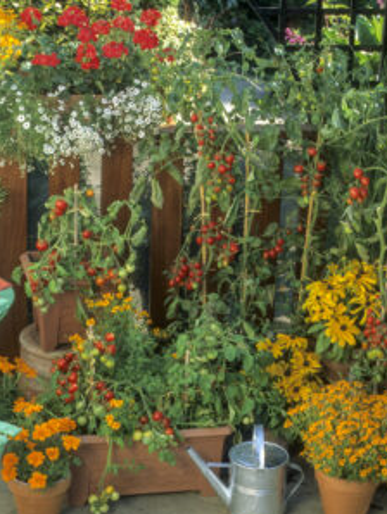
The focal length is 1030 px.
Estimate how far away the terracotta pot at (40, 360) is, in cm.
400.0
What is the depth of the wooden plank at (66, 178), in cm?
428.5
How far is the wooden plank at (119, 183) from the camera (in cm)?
434.8
